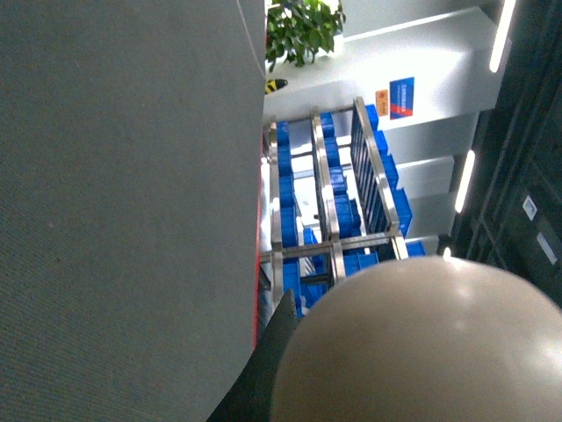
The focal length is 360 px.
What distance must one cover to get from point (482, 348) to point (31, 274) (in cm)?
25.3

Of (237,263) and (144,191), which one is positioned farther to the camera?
(237,263)

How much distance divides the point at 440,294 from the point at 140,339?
307 mm

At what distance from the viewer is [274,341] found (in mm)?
101

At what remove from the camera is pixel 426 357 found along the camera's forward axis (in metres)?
0.068

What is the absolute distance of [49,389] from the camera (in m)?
0.220

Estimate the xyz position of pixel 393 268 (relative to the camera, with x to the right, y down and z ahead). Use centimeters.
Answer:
(2.5, 1.2, 8.7)

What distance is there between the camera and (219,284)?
0.535 m

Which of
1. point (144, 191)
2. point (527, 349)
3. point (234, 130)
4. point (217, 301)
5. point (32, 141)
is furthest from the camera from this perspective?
point (234, 130)

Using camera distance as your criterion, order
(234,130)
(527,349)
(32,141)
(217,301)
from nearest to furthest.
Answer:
(527,349) < (32,141) < (217,301) < (234,130)

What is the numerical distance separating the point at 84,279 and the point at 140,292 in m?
0.072

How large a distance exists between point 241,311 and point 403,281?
567 mm

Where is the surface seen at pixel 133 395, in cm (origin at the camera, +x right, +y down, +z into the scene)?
(-13.2, 14.8, 29.4)

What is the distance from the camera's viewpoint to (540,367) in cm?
6.4

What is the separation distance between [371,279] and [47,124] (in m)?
0.275

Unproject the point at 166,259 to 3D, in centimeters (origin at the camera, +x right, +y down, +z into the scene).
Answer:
(-13.7, 4.5, 38.9)

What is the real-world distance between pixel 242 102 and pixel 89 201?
66.0cm

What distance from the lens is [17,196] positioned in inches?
8.72

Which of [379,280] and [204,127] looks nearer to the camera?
[379,280]

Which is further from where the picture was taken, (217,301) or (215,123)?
(215,123)

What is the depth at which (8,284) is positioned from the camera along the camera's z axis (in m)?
0.206

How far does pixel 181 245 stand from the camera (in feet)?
1.422

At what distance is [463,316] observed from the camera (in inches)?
2.83
